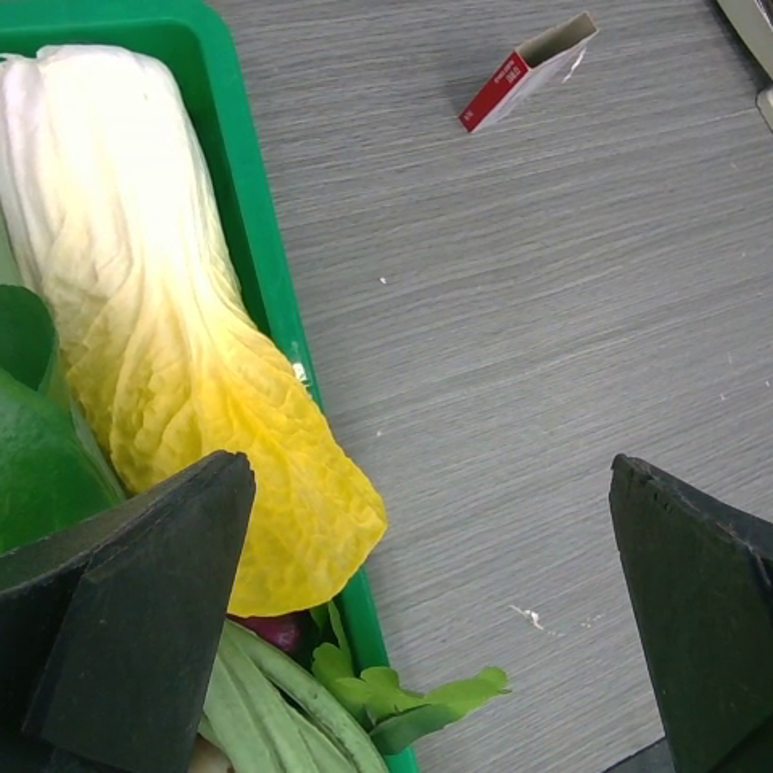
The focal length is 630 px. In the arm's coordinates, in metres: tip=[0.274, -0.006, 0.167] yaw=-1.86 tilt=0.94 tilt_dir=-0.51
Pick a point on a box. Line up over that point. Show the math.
Box: pixel (543, 57)
Spot straight below the gripper: (335, 439)
Offset right in the picture ≈ 0.076 m
Offset up in the picture ≈ 0.160 m
Picture right, in the arm's axes = (cos(yaw), sin(yaw)) = (cos(-1.86), sin(-1.86)) = (-0.285, -0.958)
Picture up, in the arm's axes = (-sin(yaw), cos(yaw)) = (0.958, -0.285)
Move = offset right · picture right + offset up · picture up = 0.076 · (-0.285, -0.958) + 0.160 · (0.958, -0.285) = (0.132, -0.118) m
New position = tip + move = (0.274, -0.006) + (0.132, -0.118) = (0.406, -0.124) m
Length of the move = √(0.132² + (-0.118)²) = 0.177 m
Already lined up (within 0.02 m)? 0.177 ≥ 0.02, so no
